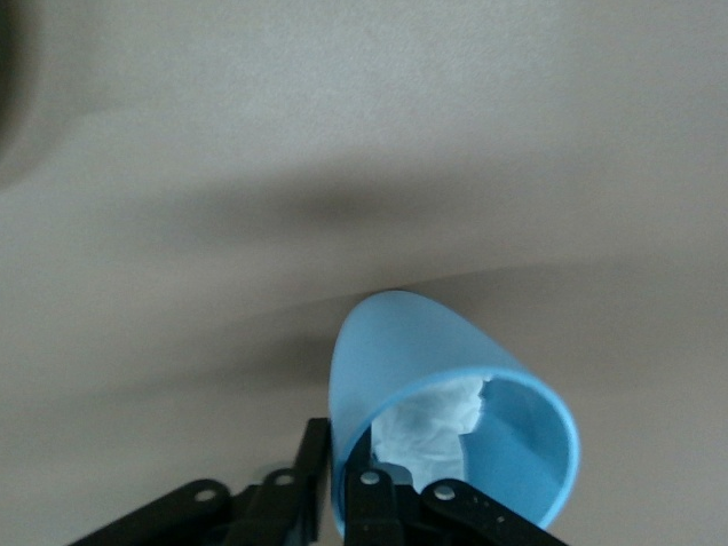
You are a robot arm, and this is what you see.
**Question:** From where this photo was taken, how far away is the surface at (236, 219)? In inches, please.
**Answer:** Its depth is about 8.2 in.

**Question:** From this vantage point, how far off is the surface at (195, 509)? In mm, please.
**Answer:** Estimated at 103 mm.

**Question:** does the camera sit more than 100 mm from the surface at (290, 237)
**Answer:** yes

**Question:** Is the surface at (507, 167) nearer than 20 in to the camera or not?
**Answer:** yes

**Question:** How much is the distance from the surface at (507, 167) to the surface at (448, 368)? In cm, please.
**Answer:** Close to 11.2 cm.

